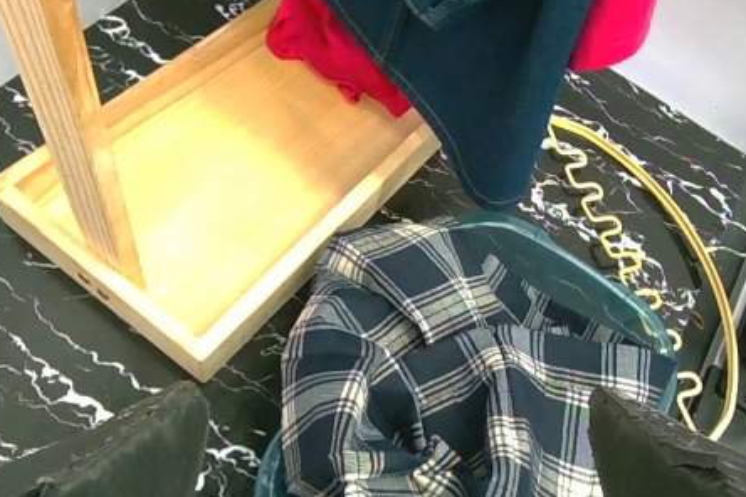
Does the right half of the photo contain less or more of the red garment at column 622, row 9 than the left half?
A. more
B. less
A
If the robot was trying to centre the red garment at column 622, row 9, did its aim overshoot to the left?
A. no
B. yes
B
